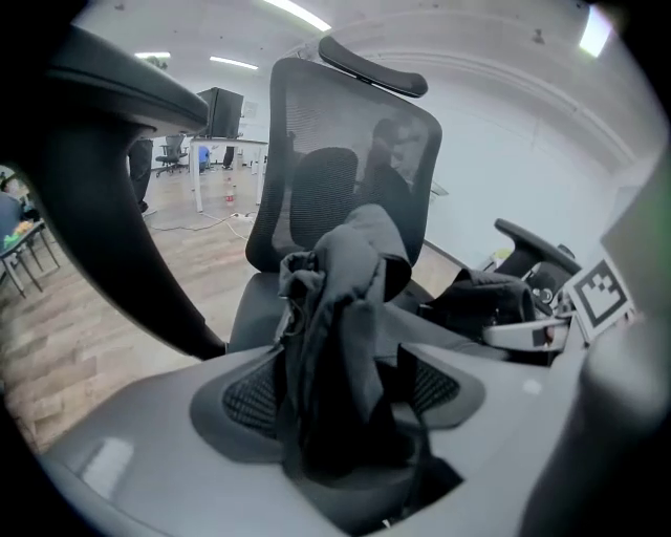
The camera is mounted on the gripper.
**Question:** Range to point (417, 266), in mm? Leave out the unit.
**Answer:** 1601

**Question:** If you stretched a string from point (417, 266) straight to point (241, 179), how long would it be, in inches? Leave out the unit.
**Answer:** 141.2

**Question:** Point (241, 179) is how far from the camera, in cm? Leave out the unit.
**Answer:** 274.8

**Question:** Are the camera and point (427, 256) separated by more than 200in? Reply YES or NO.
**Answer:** NO

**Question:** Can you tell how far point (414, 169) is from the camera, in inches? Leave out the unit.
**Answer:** 15.0

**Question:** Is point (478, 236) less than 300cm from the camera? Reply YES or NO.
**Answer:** YES

